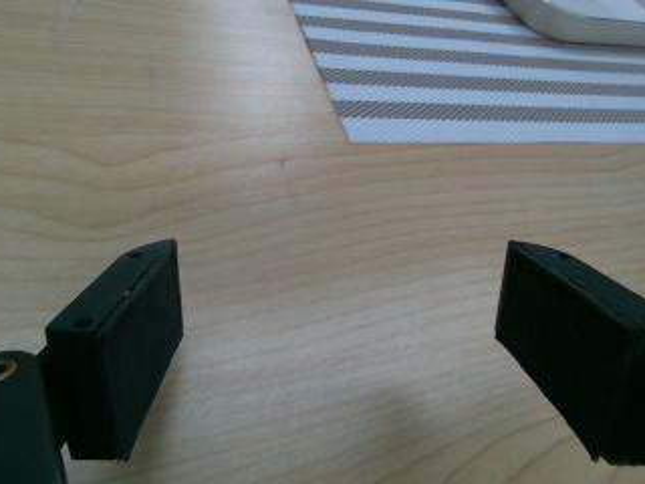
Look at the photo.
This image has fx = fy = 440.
Query: Depth estimate for the spot at (83, 240), please. (Unit: m) Round it.
Result: 0.12 meters
Query: In this picture, how far from the camera is the spot at (299, 117), in m? Round it.
Result: 0.17 meters
Query: From where this photo was taken, how far away is the spot at (115, 450), in m? Round it.
Result: 0.06 meters
Query: Given 0.4 meters, is the spot at (480, 27) nearer the camera than that? Write 1 for yes and 0 for no.
Result: 1
Query: Is the distance from the camera to the spot at (279, 339) smaller than the distance from the camera to the spot at (95, 124)? Write 1 for yes and 0 for no.
Result: 1
Query: depth from camera for the spot at (200, 81)
(Unit: m) Round it.
Result: 0.17 meters
